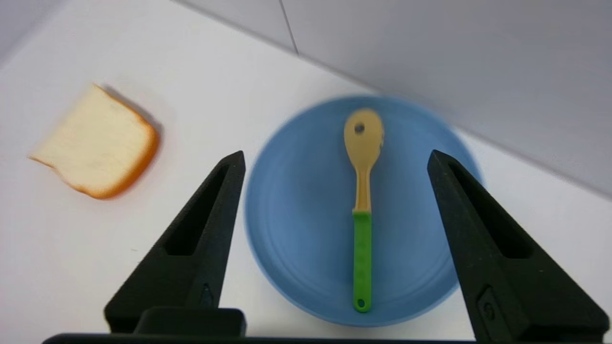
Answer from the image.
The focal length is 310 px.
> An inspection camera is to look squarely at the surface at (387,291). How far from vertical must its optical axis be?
3°
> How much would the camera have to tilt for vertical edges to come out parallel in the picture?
65°
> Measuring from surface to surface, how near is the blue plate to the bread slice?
13 cm
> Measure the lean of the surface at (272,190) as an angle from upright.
70°
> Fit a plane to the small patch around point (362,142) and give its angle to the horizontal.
8°
